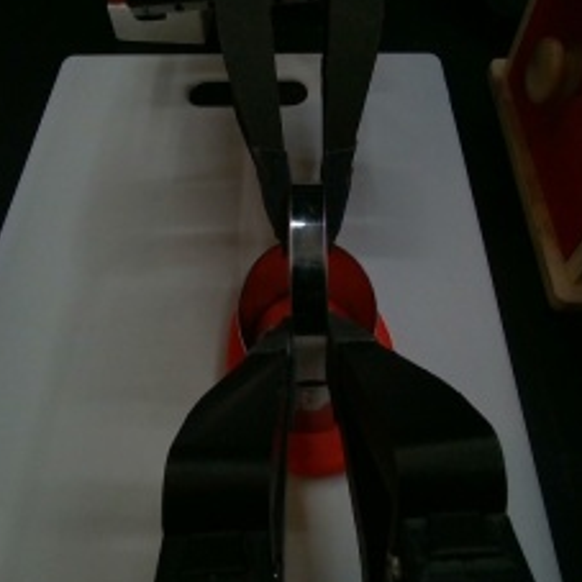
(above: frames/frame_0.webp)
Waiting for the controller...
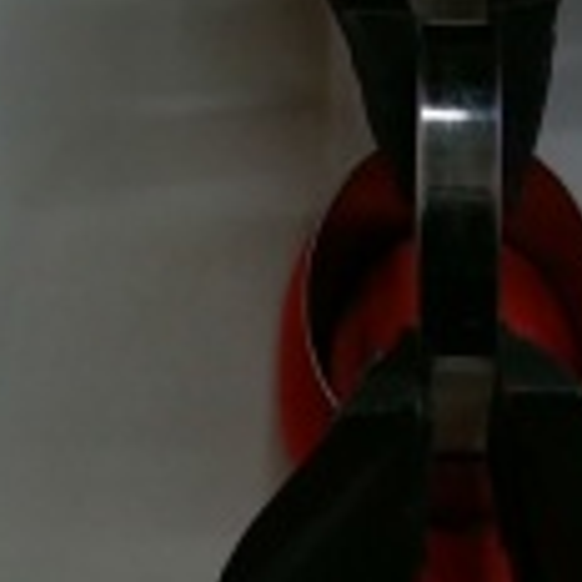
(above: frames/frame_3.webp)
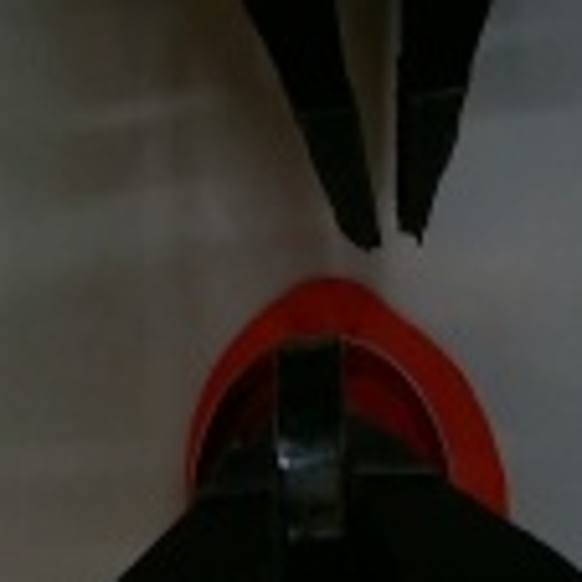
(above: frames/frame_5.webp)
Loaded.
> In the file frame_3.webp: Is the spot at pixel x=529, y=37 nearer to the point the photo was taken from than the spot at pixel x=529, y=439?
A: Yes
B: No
B: No
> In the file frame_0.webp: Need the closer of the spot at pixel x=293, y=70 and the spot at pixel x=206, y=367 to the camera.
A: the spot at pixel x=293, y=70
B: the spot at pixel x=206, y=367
B: the spot at pixel x=206, y=367
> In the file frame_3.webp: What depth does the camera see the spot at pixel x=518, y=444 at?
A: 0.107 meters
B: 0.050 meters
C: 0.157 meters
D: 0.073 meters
A: 0.107 meters
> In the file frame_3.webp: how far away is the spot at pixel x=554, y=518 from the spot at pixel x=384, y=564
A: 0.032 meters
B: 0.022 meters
B: 0.022 meters
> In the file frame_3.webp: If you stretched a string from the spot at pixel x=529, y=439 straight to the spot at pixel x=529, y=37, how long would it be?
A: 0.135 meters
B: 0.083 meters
B: 0.083 meters
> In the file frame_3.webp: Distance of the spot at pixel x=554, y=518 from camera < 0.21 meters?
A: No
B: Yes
B: Yes
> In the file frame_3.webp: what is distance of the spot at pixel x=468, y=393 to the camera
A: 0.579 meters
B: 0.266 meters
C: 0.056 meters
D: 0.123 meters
D: 0.123 meters
